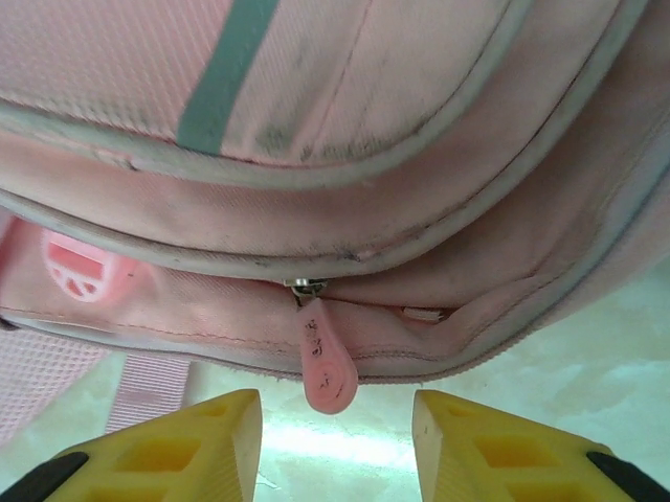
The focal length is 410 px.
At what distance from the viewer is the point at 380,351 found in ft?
0.343

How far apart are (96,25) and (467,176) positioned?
8.6 centimetres

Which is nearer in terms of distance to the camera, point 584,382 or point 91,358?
point 584,382

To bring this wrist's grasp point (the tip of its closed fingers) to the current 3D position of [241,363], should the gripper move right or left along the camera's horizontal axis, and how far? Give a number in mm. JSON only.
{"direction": "left", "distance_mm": 28}

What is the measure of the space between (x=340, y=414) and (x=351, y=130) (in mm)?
121

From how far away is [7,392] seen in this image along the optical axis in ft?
0.642

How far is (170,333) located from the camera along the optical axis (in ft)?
0.416

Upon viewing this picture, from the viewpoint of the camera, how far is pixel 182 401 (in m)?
0.179

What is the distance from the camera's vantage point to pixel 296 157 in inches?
3.34

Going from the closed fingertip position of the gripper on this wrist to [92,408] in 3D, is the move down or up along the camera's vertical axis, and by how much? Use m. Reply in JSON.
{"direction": "down", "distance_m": 0.035}

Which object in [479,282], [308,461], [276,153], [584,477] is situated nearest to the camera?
[584,477]

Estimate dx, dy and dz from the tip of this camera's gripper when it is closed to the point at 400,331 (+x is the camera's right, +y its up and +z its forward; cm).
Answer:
(1.6, 1.6, 1.4)

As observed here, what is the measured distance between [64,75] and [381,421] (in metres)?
0.149

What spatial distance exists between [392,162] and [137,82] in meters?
0.055

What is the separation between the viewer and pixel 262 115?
0.083 meters

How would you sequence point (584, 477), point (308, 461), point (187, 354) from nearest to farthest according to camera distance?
1. point (584, 477)
2. point (187, 354)
3. point (308, 461)

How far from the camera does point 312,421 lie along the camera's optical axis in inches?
6.58

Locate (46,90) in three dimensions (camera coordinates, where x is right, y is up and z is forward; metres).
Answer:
(-0.061, 0.035, 0.086)

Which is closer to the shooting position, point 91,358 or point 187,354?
point 187,354

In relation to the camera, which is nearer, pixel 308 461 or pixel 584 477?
pixel 584 477

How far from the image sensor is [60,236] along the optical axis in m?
0.135

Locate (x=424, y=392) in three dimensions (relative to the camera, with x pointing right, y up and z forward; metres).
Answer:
(0.019, -0.029, 0.087)

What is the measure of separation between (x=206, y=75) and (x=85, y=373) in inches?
6.50

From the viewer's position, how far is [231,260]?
106 millimetres

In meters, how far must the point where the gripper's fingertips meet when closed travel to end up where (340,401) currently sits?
0.003

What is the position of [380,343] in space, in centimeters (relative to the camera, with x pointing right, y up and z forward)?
(1.2, -2.3, 10.5)

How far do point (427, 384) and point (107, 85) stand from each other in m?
0.139
